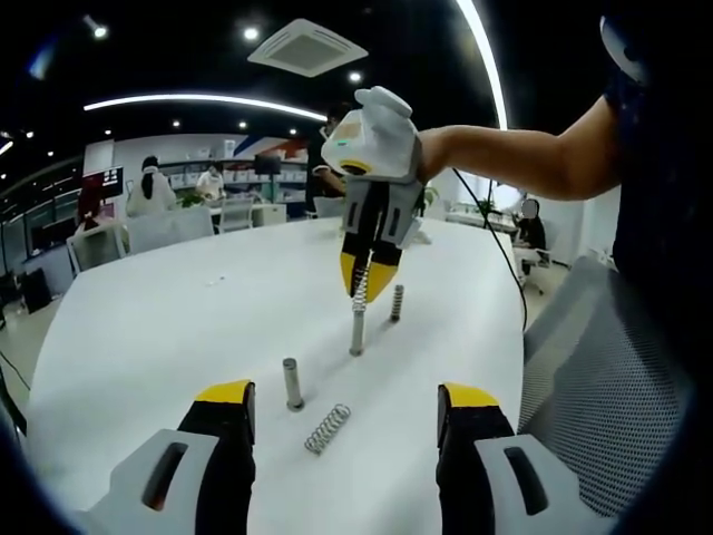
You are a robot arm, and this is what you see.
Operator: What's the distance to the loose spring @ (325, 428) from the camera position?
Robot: Roughly 17.5 cm from the viewpoint.
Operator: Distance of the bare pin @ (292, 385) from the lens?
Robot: 18.1 cm, roughly.
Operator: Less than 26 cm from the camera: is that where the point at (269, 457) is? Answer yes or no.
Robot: Yes.
